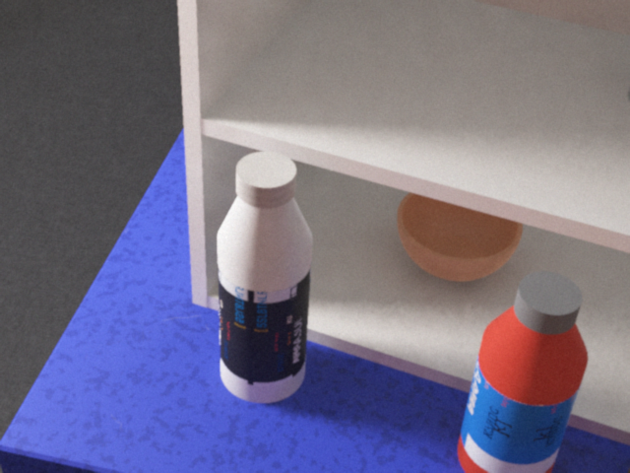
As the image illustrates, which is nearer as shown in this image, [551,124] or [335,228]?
[551,124]

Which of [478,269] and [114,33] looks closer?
[478,269]

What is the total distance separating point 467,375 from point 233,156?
0.191 metres

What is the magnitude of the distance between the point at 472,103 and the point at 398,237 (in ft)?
0.463

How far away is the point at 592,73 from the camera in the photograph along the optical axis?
1.926 feet

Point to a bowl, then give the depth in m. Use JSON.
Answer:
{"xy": [455, 237], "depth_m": 0.667}

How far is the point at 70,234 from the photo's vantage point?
1.829 m

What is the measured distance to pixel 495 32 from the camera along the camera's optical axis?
2.035 ft

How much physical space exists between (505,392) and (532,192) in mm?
101

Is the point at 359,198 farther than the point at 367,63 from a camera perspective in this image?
Yes

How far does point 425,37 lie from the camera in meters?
0.610

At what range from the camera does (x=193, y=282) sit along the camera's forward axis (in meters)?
0.616

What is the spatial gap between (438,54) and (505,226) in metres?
0.127

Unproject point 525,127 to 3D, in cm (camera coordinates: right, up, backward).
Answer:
(11.5, 6.0, -54.0)

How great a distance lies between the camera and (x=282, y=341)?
0.539 m

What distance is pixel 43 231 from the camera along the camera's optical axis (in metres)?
1.832

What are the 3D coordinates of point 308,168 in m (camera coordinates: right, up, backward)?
(-0.005, 0.051, -0.726)

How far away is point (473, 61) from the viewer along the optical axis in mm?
591
